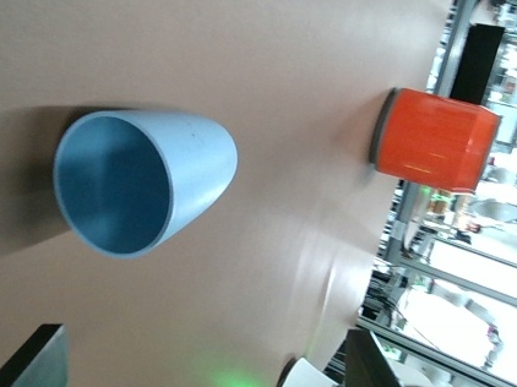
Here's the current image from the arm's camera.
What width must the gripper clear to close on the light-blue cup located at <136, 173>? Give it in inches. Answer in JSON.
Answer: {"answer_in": 2.8}
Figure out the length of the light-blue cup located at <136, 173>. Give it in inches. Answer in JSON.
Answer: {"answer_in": 4.1}
